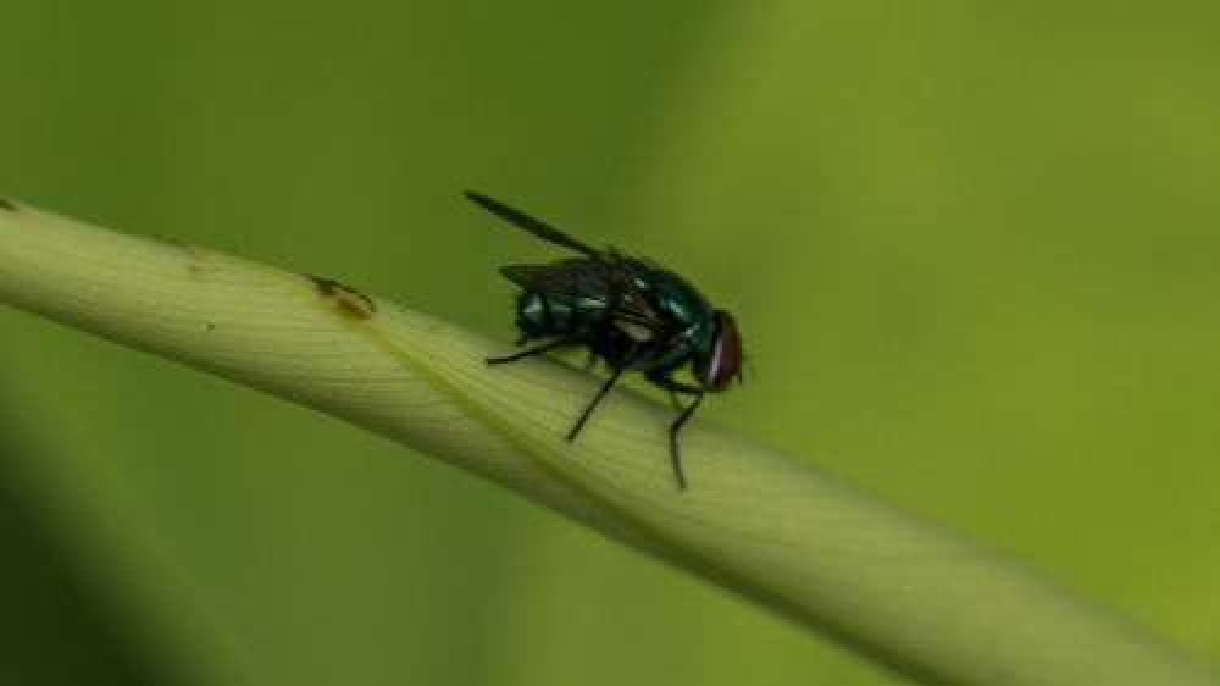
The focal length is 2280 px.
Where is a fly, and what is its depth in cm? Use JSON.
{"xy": [620, 321], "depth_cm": 7.9}
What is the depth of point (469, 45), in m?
0.103
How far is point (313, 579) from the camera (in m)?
0.099
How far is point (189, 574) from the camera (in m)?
0.097
